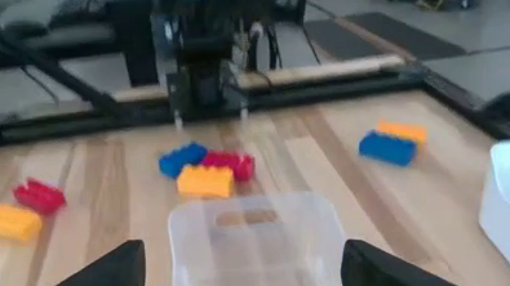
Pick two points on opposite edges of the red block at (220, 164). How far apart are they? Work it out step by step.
Physical span ≈ 6.8 cm
Opposite edges: (201, 162), (253, 169)
Apparent span = sqrt((253 - 201)^2 + (169 - 162)^2) = 52 px
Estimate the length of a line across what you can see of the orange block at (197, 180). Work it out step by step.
Physical span ≈ 7.0 cm
Opposite edges: (177, 179), (232, 183)
Apparent span = sqrt((232 - 177)^2 + (183 - 179)^2) = 55 px
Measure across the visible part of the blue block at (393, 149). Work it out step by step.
Physical span ≈ 6.8 cm
Opposite edges: (360, 141), (414, 155)
Apparent span = sqrt((414 - 360)^2 + (155 - 141)^2) = 56 px
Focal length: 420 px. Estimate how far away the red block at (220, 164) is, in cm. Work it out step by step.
Distance = focal length * physical span / apparent span = 420 * 6.8 / 52 = 54.9 cm
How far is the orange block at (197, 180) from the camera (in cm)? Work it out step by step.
Distance = focal length * physical span / apparent span = 420 * 7.0 / 55 = 53.5 cm
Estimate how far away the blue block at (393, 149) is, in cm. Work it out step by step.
Distance = focal length * physical span / apparent span = 420 * 6.8 / 56 = 51.0 cm
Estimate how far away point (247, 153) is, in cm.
59.1
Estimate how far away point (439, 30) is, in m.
3.91
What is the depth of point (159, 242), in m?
0.45
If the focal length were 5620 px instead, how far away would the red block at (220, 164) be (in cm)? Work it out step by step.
Distance = focal length * physical span / apparent span = 5620 * 6.8 / 52 = 734.9 cm
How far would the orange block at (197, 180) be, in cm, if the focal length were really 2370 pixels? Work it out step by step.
Distance = focal length * physical span / apparent span = 2370 * 7.0 / 55 = 301.6 cm
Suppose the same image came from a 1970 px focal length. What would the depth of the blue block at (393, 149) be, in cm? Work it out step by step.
Distance = focal length * physical span / apparent span = 1970 * 6.8 / 56 = 239.2 cm
